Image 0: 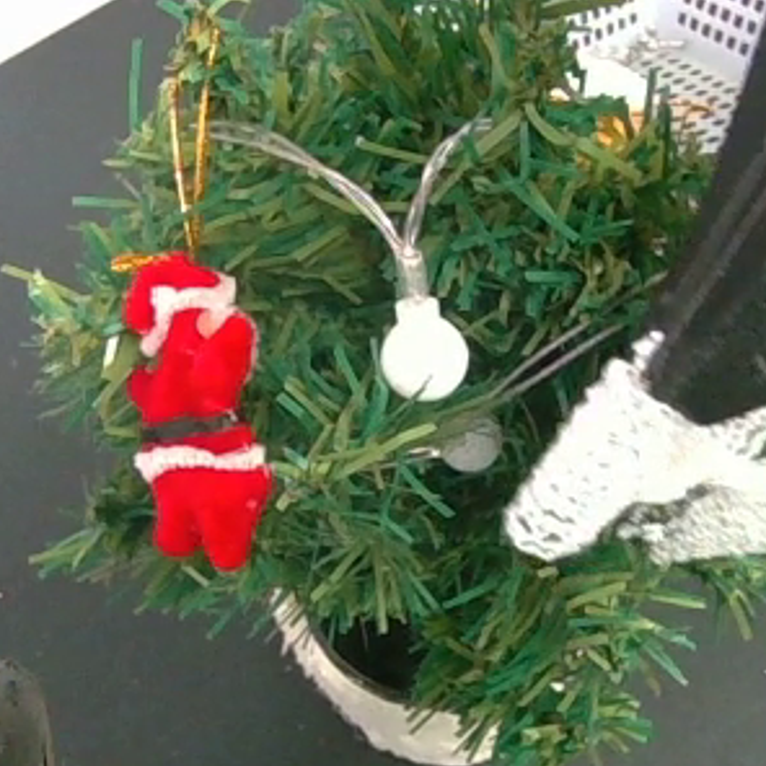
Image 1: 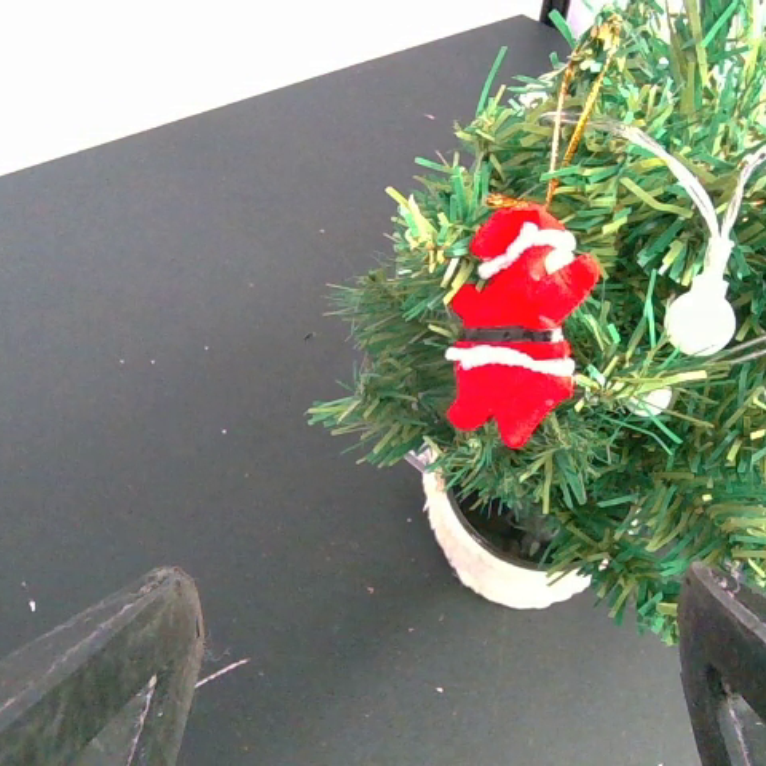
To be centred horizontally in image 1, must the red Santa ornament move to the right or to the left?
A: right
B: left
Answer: B
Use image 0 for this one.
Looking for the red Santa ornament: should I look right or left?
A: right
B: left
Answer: B
